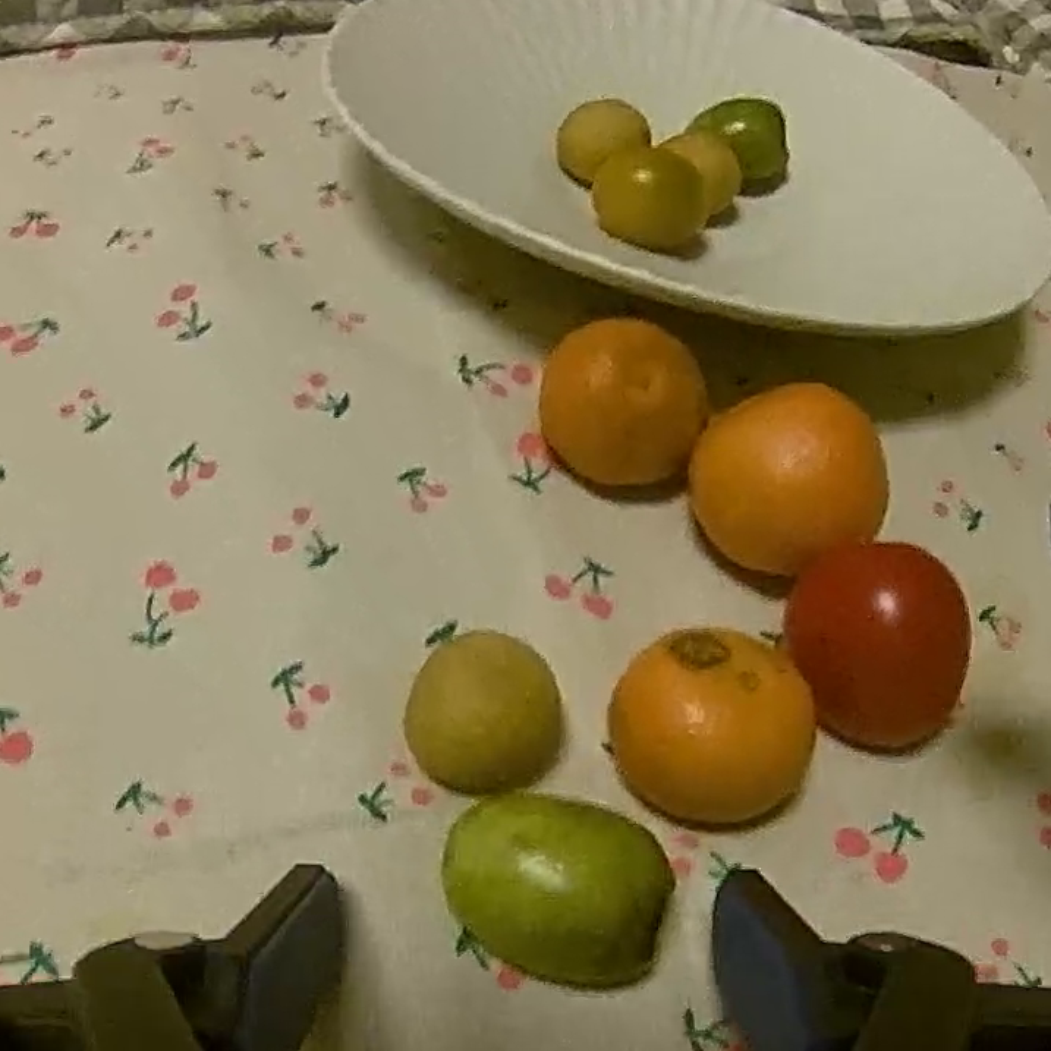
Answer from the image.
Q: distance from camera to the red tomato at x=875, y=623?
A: 191 mm from the camera.
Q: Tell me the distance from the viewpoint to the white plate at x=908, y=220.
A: Roughly 302 mm from the viewpoint.
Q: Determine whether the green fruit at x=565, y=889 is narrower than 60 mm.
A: yes
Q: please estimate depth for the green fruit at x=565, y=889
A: 155 mm or so.
